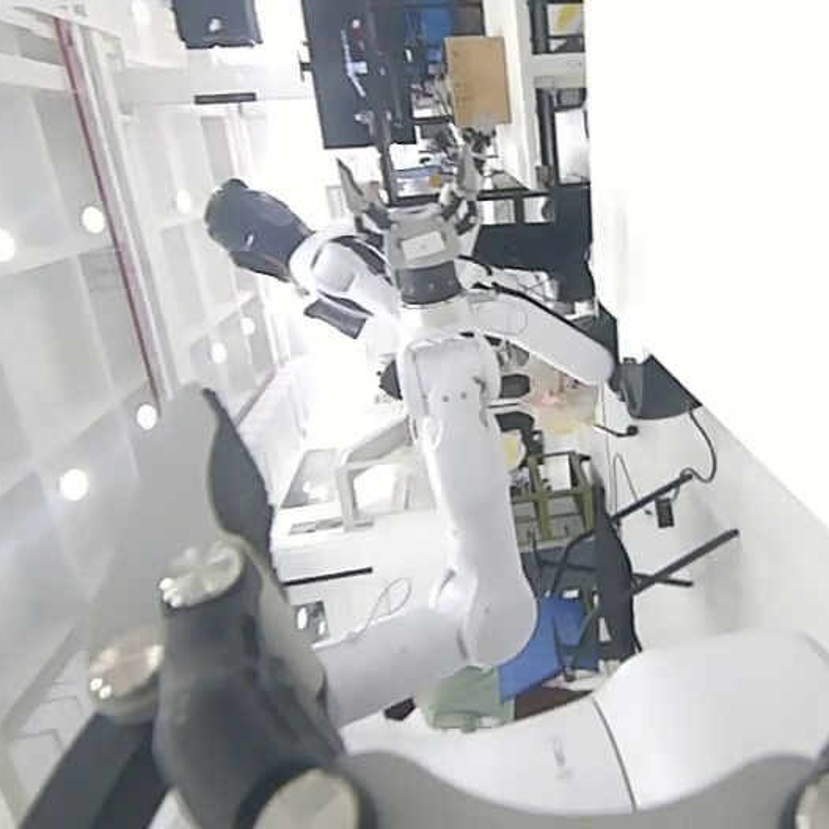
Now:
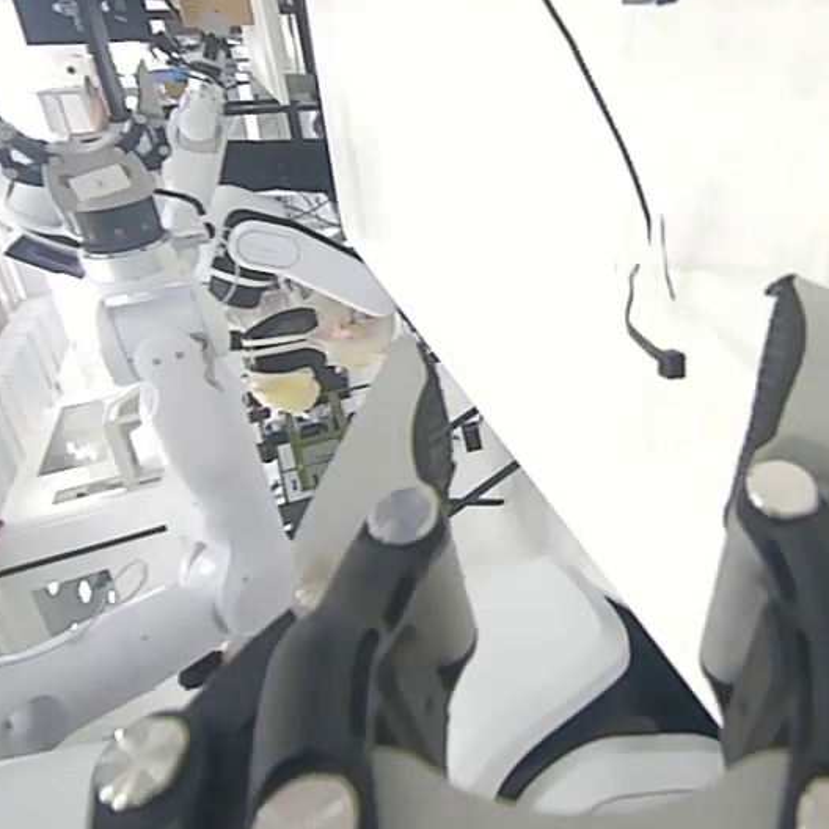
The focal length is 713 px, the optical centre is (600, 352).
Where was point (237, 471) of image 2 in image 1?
[491, 506]
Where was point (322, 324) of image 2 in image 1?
[534, 390]
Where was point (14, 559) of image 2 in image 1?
hidden
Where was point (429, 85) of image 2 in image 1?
[745, 152]
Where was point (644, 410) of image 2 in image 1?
out of view
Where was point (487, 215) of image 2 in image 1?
[811, 266]
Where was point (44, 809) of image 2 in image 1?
hidden
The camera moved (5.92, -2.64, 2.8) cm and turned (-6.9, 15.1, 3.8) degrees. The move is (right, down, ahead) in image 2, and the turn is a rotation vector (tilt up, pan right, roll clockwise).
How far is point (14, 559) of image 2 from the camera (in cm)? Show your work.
Match in image 1: hidden, so can't triangulate
Depth ≈ 456.6 cm
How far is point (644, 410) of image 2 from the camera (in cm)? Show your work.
Match in image 1: out of view, so can't triangulate
Depth ≈ 23.5 cm
